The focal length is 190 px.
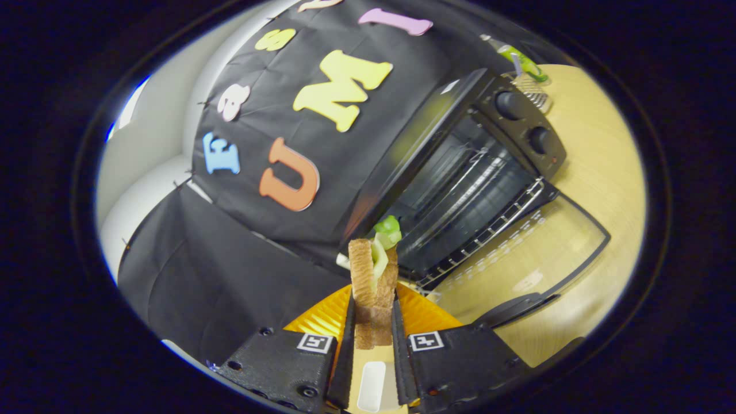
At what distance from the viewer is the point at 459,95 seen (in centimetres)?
13.2

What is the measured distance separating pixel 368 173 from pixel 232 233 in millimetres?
802

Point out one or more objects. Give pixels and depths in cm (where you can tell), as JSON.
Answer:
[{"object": "light wooden table", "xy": [603, 172]}, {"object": "orange ridged plate", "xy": [422, 314], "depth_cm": 9.3}, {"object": "black toaster oven", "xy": [460, 172]}, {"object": "sandwich", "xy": [374, 276], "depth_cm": 12.5}, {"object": "green label", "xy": [521, 57]}, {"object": "wire basket", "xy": [532, 92]}]

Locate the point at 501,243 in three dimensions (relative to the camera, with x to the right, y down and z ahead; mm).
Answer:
(173, 45, 210)

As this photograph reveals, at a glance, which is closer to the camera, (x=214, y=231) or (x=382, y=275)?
(x=382, y=275)

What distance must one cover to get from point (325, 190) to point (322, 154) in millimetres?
168

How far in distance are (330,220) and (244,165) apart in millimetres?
583

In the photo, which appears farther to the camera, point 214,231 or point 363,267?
point 214,231

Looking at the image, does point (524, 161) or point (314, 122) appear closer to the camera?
point (524, 161)

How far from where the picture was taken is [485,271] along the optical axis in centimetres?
20.9

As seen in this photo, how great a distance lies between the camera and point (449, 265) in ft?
0.83

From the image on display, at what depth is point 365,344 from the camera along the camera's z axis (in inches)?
4.18

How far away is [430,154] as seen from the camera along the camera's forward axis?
0.554 ft

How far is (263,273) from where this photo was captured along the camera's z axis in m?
0.76

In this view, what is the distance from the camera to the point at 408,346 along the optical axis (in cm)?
6.3

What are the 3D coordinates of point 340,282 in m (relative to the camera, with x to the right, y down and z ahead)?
(-0.170, 0.399, 0.905)

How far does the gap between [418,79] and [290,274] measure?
1.09 metres

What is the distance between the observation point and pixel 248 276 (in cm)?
71.7
